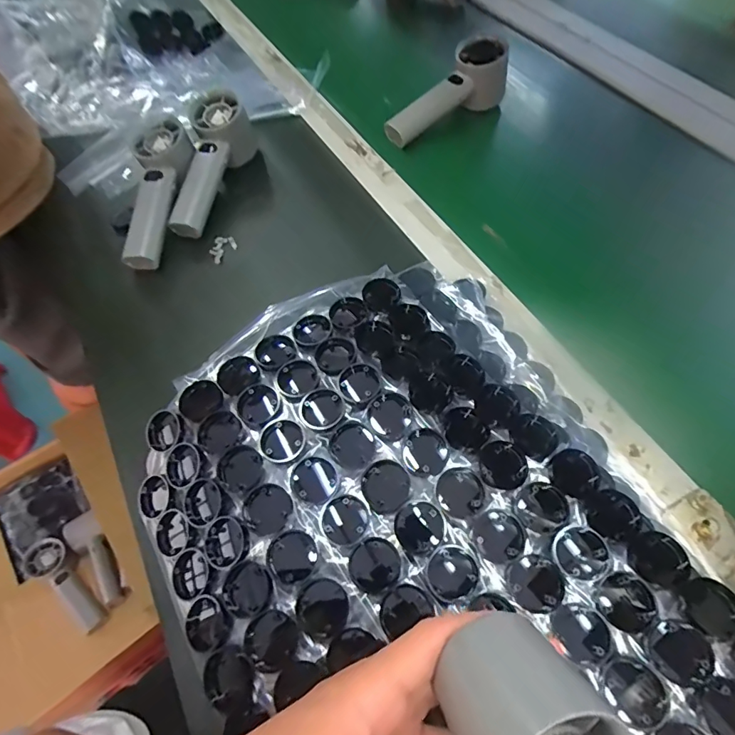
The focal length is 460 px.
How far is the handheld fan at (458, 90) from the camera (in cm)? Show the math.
Endpoints: (503, 40), (401, 148)
True span ≈ 16.5 cm
Span in the image = √((503 - 401)² + (148 - 40)²) = 149 px
Depth = focal length · true span / span in the image = 460 · 16.5 / 149 = 50.9 cm
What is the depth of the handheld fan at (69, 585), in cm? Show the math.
Endpoints: (32, 546), (105, 620)
True span ≈ 15.6 cm
Span in the image = √((105 - 32)² + (620 - 546)²) = 104 px
Depth = focal length · true span / span in the image = 460 · 15.6 / 104 = 69.0 cm
